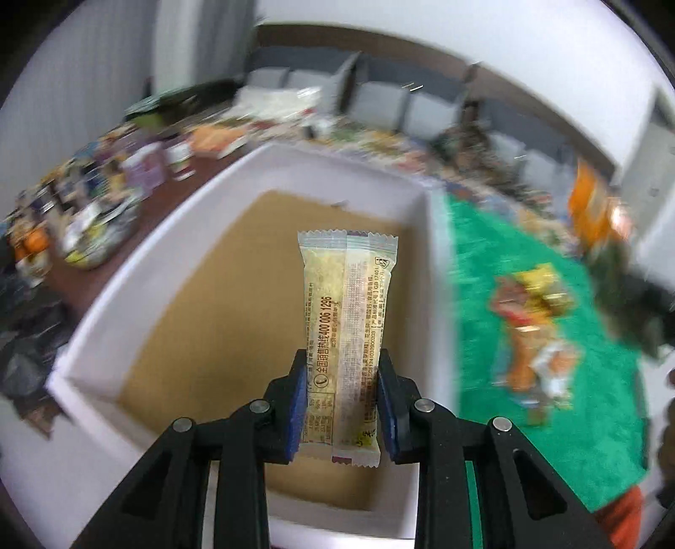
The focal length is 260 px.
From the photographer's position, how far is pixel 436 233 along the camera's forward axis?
317 millimetres

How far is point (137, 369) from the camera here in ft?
0.72

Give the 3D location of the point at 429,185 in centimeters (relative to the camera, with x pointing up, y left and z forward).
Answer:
(17.2, -14.6, 38.5)

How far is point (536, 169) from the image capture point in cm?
98.1

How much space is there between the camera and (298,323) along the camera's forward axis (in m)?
0.30

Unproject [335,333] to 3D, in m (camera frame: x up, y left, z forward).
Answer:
(-0.018, 0.002, 0.108)

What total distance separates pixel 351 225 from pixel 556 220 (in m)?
1.24

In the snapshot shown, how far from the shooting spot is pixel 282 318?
11.86 inches

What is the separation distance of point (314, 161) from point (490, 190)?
875mm

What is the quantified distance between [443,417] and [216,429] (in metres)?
0.07

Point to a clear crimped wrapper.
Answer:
(347, 330)

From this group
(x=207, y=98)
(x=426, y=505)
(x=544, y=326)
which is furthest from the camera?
(x=207, y=98)

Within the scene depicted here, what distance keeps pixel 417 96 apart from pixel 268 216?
1079 millimetres

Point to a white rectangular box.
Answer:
(439,270)

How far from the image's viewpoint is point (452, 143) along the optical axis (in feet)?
2.96

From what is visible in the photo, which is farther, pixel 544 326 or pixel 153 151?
pixel 153 151

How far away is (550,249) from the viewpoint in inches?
22.54

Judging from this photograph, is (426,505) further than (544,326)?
No

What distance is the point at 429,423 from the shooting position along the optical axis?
2.71 inches
